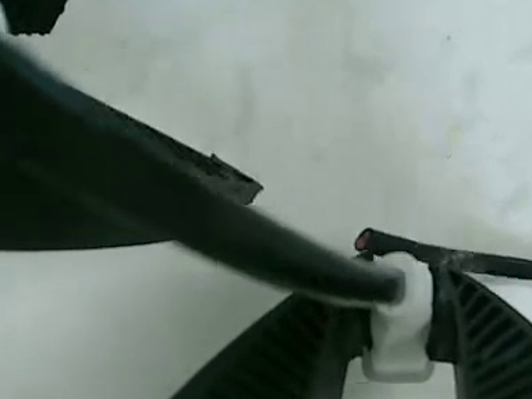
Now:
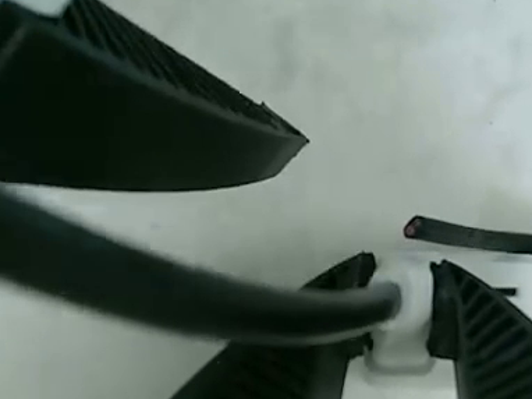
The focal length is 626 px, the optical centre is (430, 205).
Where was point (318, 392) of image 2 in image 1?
on the gripper
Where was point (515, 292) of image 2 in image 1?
hidden
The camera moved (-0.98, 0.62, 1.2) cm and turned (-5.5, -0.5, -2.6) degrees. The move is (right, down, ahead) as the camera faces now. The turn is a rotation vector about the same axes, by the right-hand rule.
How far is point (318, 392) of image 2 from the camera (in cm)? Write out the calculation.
Same point in image 1: it moves with the camera, so can't triangulate
Depth by eye ≈ 9.9 cm
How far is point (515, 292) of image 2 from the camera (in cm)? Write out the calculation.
Same point in image 1: hidden, so can't triangulate
Depth by eye ≈ 14.4 cm
